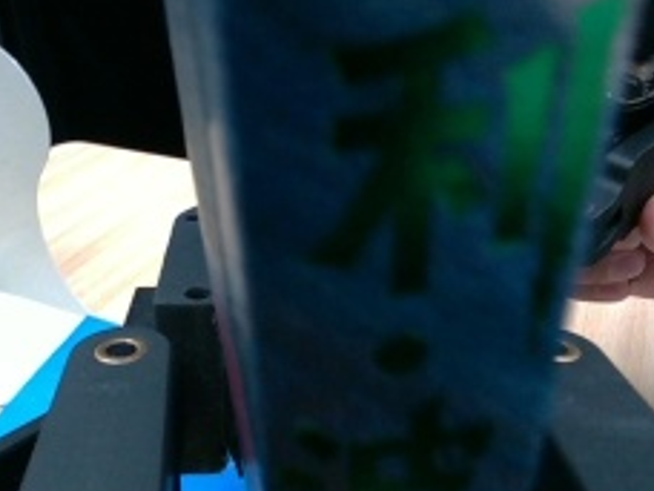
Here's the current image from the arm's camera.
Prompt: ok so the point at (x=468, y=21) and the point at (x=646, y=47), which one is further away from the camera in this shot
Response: the point at (x=646, y=47)

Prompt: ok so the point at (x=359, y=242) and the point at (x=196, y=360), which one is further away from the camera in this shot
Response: the point at (x=196, y=360)

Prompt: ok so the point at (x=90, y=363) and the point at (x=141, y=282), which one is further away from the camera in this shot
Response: the point at (x=141, y=282)

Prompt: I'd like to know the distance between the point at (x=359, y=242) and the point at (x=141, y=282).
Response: around 15.4 inches

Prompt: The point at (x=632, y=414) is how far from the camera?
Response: around 2.6 inches

